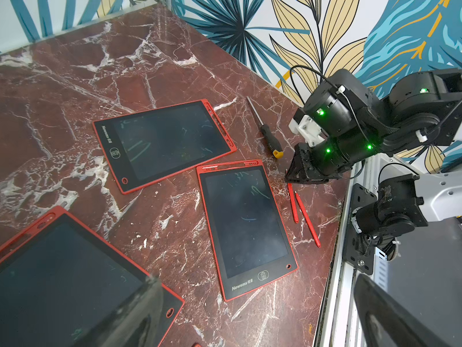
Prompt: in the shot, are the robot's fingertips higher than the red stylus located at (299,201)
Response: No

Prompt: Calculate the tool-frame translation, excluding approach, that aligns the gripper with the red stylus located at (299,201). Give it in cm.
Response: 9.3 cm to the right / 16.0 cm down

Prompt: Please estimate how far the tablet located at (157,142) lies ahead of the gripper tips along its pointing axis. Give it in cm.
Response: 29.1 cm

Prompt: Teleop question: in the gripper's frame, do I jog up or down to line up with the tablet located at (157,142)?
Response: Down

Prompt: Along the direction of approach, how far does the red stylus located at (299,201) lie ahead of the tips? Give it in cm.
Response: 29.4 cm

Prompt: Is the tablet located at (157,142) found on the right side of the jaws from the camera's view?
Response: No

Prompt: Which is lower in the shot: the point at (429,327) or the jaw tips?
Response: The point at (429,327)

